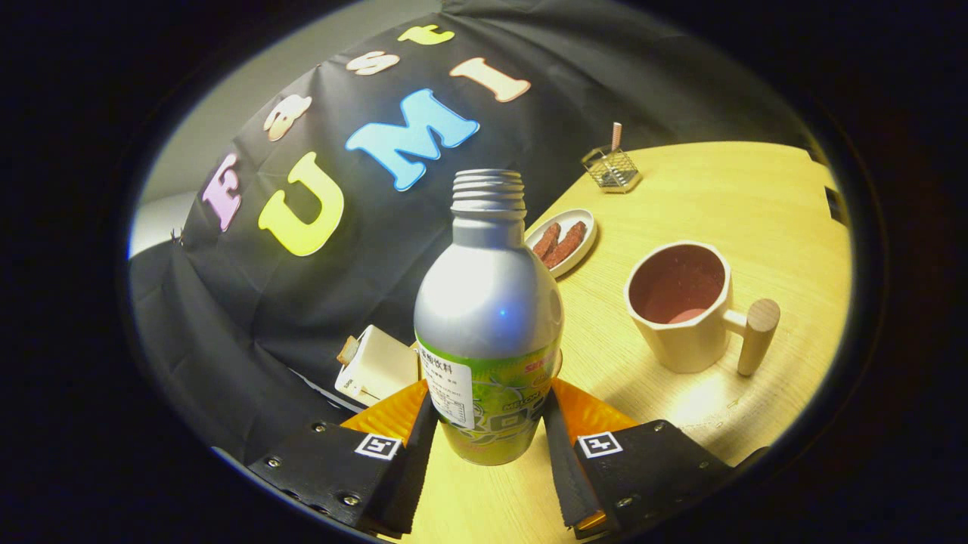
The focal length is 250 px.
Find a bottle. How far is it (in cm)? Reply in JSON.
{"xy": [488, 317], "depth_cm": 8.1}
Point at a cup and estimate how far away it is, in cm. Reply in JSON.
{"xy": [693, 306], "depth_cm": 18.2}
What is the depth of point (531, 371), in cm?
9.0
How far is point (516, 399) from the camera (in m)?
0.094
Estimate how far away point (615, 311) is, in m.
0.290
